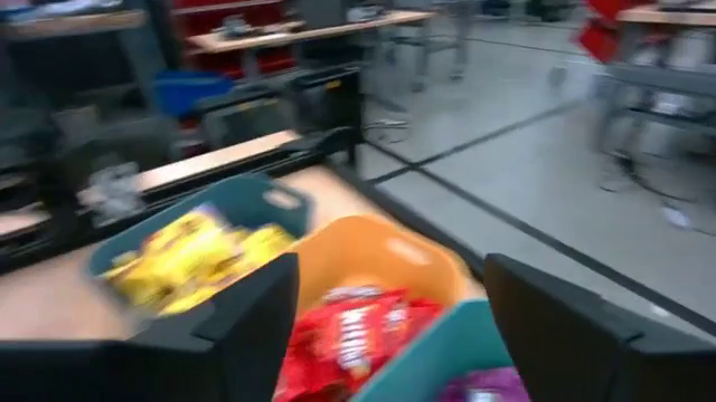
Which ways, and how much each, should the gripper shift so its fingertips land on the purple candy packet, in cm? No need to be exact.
right by 8, then down by 16, then forward by 10
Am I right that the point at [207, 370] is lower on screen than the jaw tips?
yes
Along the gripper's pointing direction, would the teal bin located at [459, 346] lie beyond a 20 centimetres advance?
no
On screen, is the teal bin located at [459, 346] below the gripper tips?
yes
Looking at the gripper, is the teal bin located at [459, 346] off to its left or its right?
right
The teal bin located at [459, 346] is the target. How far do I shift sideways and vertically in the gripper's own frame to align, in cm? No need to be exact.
right by 6, then down by 14
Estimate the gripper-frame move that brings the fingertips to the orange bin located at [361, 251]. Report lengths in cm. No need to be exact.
left by 1, then down by 13, then forward by 24
